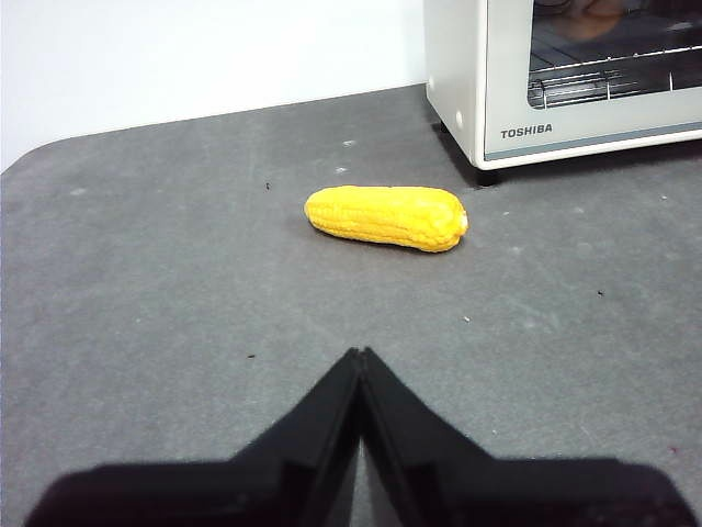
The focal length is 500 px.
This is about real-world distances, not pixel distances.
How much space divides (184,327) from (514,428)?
211 mm

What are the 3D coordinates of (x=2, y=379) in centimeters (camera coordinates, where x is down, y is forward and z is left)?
(7.0, 30.5, 21.8)

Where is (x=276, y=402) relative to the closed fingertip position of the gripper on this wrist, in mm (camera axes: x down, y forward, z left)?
(44, 142, 45)

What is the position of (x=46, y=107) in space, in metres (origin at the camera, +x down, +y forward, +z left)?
(-0.216, 0.687, 0.429)

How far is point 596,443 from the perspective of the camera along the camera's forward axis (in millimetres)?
224

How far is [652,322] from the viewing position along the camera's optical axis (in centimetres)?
28.0

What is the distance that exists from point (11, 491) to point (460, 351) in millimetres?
236

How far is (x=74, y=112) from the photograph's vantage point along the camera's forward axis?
27.40 inches

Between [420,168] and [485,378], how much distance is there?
275 mm

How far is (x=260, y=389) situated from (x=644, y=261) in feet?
0.83

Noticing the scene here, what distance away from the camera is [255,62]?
0.69 meters

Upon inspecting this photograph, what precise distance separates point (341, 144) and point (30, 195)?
0.35 m

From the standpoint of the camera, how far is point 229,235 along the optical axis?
0.42 m

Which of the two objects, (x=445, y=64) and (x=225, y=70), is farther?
(x=225, y=70)

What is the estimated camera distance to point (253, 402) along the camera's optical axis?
26.8 cm

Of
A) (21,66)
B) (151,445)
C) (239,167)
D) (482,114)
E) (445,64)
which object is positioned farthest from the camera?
(21,66)

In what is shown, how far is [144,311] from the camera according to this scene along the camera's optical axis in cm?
34.7

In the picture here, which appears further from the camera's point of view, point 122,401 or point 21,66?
point 21,66

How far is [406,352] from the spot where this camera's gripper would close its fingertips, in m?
0.17

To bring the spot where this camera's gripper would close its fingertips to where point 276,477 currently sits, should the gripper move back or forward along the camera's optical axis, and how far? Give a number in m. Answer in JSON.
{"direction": "back", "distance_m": 0.068}

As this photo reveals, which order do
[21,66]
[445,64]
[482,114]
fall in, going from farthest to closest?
[21,66], [445,64], [482,114]

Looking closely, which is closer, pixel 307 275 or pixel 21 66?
pixel 307 275

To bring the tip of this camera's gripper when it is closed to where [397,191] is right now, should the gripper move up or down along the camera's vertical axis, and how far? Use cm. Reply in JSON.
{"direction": "up", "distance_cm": 8.3}

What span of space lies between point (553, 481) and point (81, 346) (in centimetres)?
33.7

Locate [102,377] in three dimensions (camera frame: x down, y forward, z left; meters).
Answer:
(0.067, 0.298, 0.152)

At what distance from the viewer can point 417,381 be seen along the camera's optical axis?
26.6 cm

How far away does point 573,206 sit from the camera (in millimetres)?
392
